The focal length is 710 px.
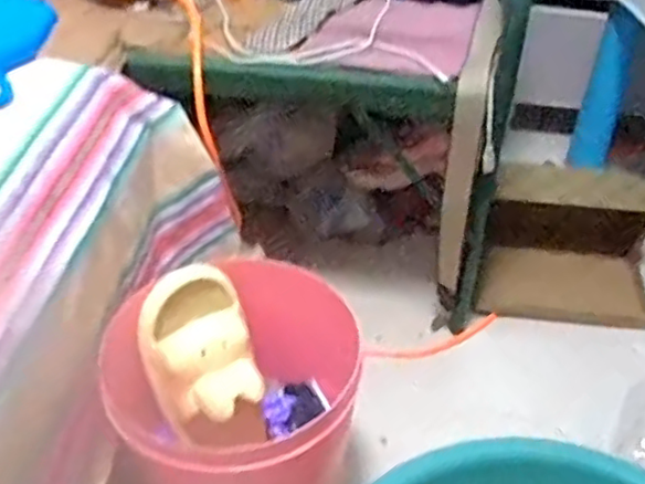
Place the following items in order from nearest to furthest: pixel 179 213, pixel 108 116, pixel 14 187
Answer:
pixel 14 187
pixel 108 116
pixel 179 213

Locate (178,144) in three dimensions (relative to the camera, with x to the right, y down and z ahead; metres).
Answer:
(-0.151, -0.103, 0.796)

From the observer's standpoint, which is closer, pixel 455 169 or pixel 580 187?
pixel 455 169

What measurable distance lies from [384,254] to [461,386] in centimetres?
28.6

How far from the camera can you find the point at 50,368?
2.011 ft

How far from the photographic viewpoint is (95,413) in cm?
67.5

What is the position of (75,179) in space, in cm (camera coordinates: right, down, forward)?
(-21.0, -5.2, 65.1)

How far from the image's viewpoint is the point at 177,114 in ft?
2.600

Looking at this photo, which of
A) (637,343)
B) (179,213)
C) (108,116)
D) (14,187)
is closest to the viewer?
(14,187)

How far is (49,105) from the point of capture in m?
0.680

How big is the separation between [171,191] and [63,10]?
328mm

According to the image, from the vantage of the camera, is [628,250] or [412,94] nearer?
[412,94]

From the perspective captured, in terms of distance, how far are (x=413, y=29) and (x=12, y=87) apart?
52.7 cm

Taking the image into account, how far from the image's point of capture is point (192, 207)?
826 millimetres

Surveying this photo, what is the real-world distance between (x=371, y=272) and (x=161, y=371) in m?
0.547

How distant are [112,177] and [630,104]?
38.74 inches

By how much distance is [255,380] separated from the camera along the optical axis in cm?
71.6

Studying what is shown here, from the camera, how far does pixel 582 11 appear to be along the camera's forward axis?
1.224m

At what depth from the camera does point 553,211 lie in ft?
3.620

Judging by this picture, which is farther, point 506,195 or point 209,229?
point 506,195

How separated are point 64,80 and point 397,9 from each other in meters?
0.470

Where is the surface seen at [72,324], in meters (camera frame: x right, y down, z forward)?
(-0.213, 0.072, 0.641)

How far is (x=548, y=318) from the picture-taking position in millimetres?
1062
